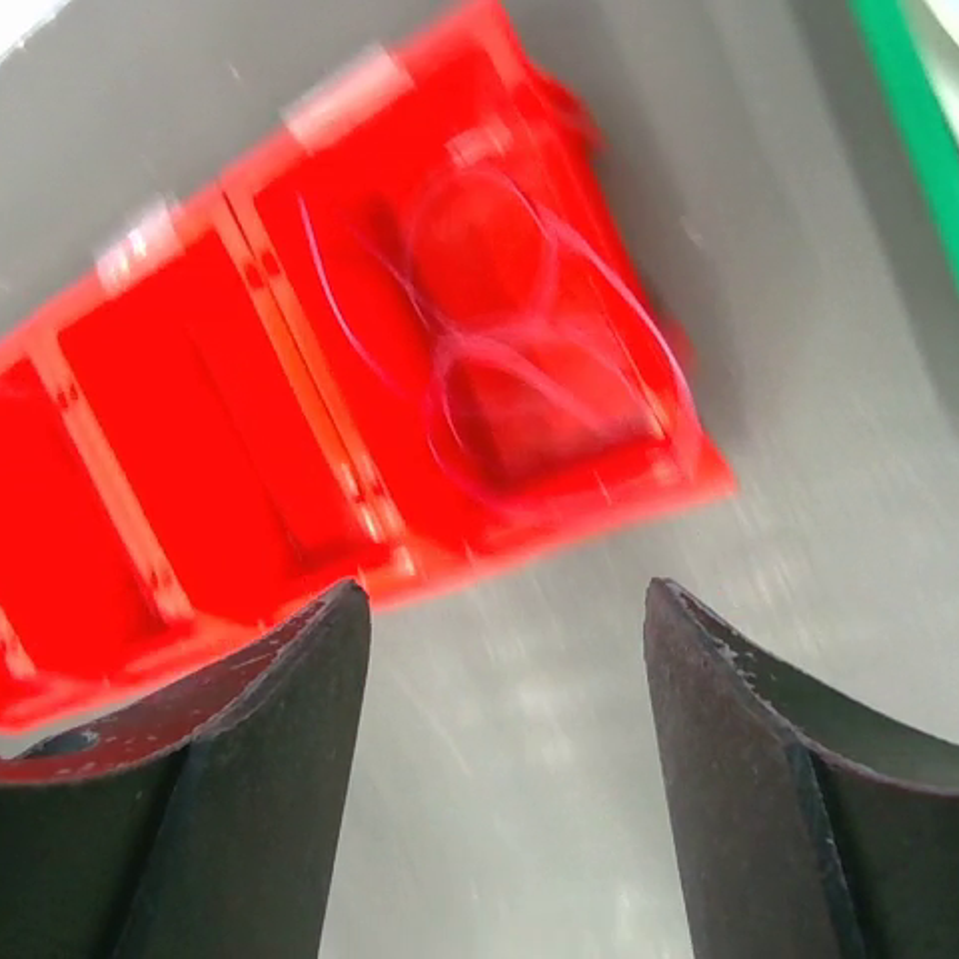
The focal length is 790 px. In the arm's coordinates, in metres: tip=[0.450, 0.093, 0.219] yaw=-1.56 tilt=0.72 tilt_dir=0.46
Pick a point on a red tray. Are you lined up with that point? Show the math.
Red tray: at (230, 428)
Going straight down, the gripper lands at: (661, 451)
Gap right in the image ~ -0.225 m
Gap up in the image ~ -0.011 m (as if seen from straight overhead; perspective puts the point's pixel above the landing spot)
Image right, in the arm's axes = (cos(yaw), sin(yaw)) = (cos(-1.56), sin(-1.56)) = (0.011, -1.000)
Image up, in the arm's axes = (-sin(yaw), cos(yaw)) = (1.000, 0.011)
Move = gap right * image right + gap up * image up = -0.225 * (0.011, -1.000) + (-0.011) * (1.000, 0.011) = (-0.013, 0.225) m
Goal = tip + move = (0.450, 0.093) + (-0.013, 0.225) = (0.437, 0.318) m
Distance to move = sqrt((-0.013)**2 + 0.225**2) = 0.225 m
Lined up (within 0.02 m)? 0.225 >= 0.02, so no
